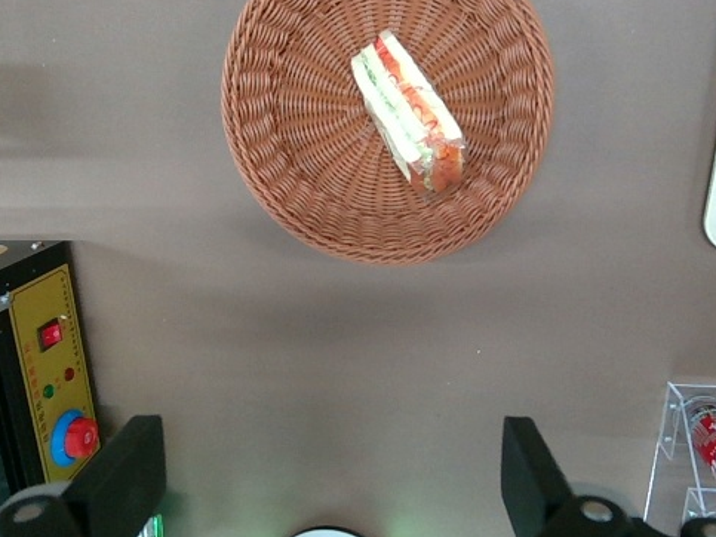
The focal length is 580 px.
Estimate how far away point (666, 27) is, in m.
0.518
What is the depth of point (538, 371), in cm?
61.9
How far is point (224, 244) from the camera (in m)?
0.607
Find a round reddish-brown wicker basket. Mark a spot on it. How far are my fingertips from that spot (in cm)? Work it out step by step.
Where the fingertips would meet: at (337, 425), depth ≈ 16.3 cm
Round reddish-brown wicker basket: at (312, 157), depth ≈ 56.3 cm
Forward = object depth - fingertip depth = 56.3 - 16.3 = 40.0 cm
Right of the fingertips ≈ -5.5 cm
Down from the fingertips ≈ -13.3 cm
Straight-line distance = √(forward² + right² + down²) = √(40.0² + (-5.5)² + (-13.3)²) = 42.5 cm
